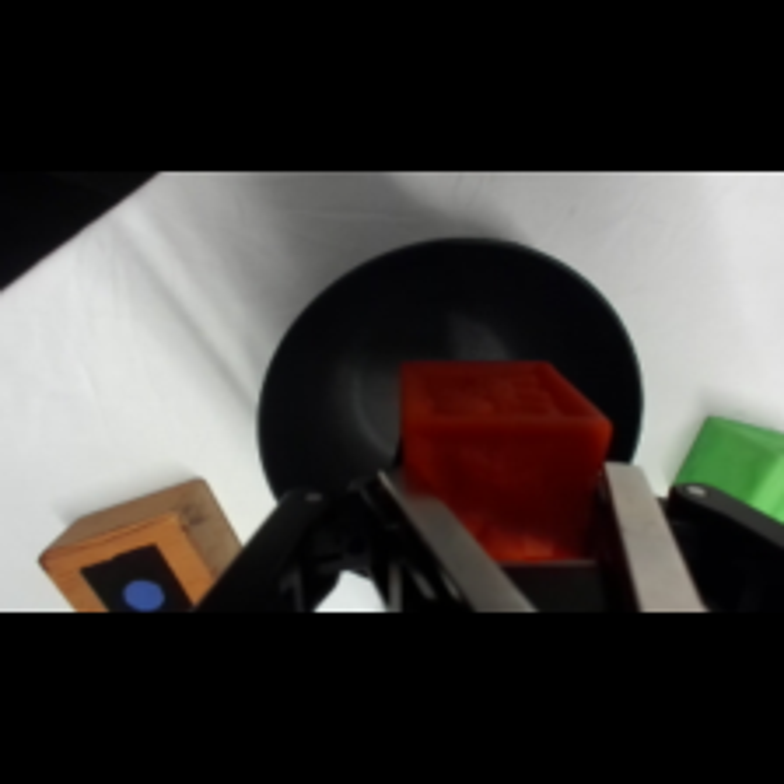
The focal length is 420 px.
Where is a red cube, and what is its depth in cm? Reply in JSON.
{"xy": [498, 439], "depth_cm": 10.7}
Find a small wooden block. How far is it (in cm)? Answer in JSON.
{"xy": [145, 561], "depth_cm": 23.7}
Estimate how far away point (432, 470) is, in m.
0.109
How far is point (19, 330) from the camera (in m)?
0.229
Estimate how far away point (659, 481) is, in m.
0.272
